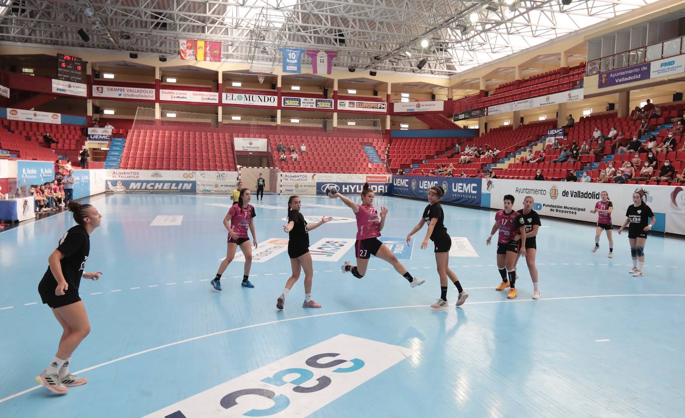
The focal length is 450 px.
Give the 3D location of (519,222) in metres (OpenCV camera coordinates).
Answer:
(2.97, 0.23, 7.57)

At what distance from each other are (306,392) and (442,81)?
1725 inches

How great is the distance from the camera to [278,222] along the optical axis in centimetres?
1722

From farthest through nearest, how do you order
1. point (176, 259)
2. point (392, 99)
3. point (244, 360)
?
point (392, 99) → point (176, 259) → point (244, 360)

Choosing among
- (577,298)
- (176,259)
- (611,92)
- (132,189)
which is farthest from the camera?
(132,189)

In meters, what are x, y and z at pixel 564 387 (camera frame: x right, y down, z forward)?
(2.17, 1.75, 4.43)

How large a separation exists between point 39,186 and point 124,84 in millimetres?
23955

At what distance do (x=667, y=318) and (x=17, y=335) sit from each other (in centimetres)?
880

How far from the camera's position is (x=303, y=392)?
13.9 feet

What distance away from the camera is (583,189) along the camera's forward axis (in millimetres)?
18672

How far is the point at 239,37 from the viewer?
33.7 m

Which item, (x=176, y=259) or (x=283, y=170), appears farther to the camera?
(x=283, y=170)

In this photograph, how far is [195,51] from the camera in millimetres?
25672

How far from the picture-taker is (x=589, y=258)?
443 inches

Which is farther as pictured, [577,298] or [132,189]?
[132,189]

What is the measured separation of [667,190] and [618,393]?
14.2m

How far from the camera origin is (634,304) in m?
7.33

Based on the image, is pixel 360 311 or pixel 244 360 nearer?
pixel 244 360

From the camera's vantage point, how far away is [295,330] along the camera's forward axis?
19.3ft

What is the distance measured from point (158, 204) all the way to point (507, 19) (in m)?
23.0

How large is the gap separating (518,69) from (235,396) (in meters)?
37.1

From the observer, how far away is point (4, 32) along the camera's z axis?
34156mm

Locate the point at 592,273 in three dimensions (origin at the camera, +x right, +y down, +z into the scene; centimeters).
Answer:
(532, 136, 962)
